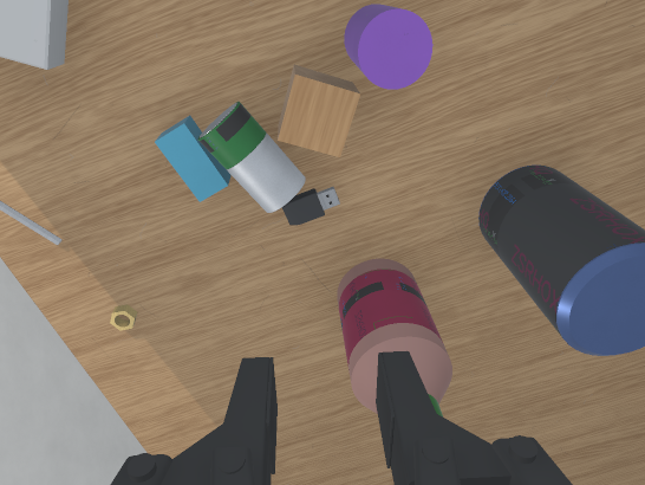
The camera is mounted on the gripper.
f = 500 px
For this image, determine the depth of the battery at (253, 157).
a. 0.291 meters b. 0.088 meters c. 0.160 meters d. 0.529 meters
a

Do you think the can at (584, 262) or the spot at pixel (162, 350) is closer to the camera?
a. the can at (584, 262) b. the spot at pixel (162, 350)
a

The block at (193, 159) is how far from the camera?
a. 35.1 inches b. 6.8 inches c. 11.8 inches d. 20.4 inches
c

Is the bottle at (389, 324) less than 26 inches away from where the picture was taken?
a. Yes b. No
a

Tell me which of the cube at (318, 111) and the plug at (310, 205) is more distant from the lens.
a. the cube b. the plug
b

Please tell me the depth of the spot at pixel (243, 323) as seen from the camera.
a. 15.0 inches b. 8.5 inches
a

